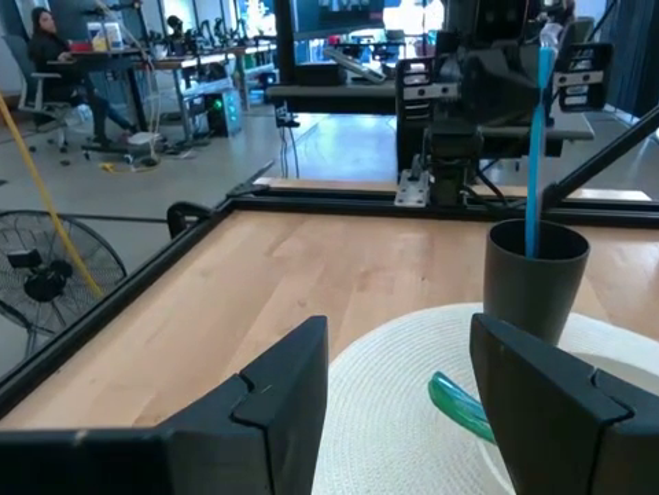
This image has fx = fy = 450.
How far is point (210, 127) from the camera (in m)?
4.976
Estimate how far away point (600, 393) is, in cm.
6.6
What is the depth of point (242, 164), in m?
3.990
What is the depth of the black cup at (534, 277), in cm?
32.6
